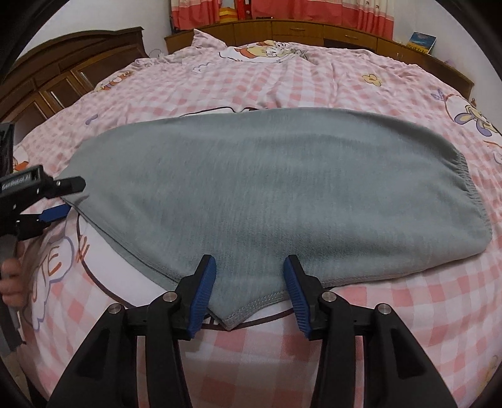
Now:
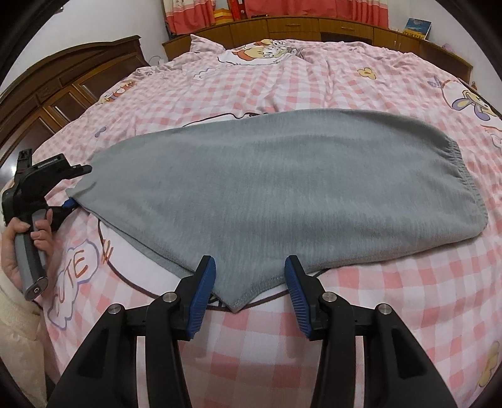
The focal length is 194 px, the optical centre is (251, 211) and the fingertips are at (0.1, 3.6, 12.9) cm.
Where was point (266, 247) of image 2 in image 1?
[266, 260]
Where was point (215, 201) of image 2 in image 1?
[209, 202]
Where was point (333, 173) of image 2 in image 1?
[340, 176]
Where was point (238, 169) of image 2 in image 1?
[235, 166]
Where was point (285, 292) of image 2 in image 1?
[284, 314]
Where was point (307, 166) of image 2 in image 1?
[313, 167]
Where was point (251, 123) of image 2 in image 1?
[251, 117]
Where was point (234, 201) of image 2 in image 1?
[231, 203]
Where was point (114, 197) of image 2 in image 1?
[97, 189]
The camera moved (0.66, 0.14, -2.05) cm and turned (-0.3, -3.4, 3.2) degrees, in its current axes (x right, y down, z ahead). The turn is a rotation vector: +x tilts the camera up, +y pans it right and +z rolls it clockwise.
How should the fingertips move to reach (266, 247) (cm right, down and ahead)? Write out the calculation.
In image 1: (266, 260)
Lens distortion: small
Corrected for the turn = (266, 260) rotated by (0.3, 3.4, -3.2) degrees = (280, 258)
Parallax in x = 280 - 266 = 14 px
Pixels from centre = 280 - 251 = 29 px
Depth = (focal length · move right - pixels from centre · move ahead) / parallax = (194 · 0.66 - 29 · (-2.05)) / 14 = (128.04 - (-59.45)) / 14 = 187.49 / 14 = 13.4 cm
Right of the camera = (x - centre x) · depth / focal length = (266 - 251) · 13.4 / 194 = 1.0 cm
Down from the camera = (y - centre y) · depth / focal length = (247 - 211) · 13.4 / 194 = 2.5 cm
From the fingertips = (right, down, depth) - fingertips = (1.0, 2.5, 13.4) - (0.1, 3.6, 12.9) = (0.9, -1.1, 0.5) cm
Between the fingers? maybe
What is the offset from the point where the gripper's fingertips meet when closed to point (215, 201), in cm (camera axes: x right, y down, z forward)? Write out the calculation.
In image 1: (209, 202)
Lens distortion: small
Corrected for the turn = (209, 202) rotated by (0.3, 3.4, -3.2) degrees = (220, 203)
Parallax in x = 220 - 215 = 5 px, too small to triangulate
Depth by eye ≈ 16.0 cm
Right of the camera = (x - centre x) · depth / focal length = (215 - 251) · 16.0 / 194 = -3.0 cm
Down from the camera = (y - centre y) · depth / focal length = (201 - 211) · 16.0 / 194 = -0.8 cm
From the fingertips = (right, down, depth) - fingertips = (-3.0, -0.8, 16.0) - (0.1, 3.6, 12.9) = (-3.1, -4.4, 3.1) cm
Between the fingers? no
